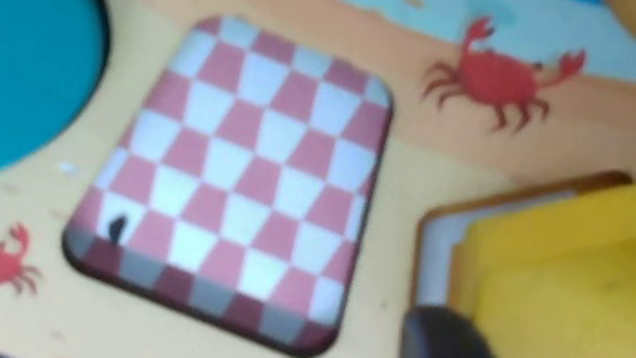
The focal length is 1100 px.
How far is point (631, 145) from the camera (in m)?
0.100
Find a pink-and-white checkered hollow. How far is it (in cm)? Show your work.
Pixel: (223, 209)
Edge pixels: (189, 311), (297, 46)
Span in pixels = sqrt((297 - 189)**2 + (311 - 46)**2) = 286 px
Physical span ~ 2.8 cm
Distance = focal length * physical span / span in pixels = 1100 * 2.8 / 286 = 10.8 cm
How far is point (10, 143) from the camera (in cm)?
9.5
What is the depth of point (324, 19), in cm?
9.8
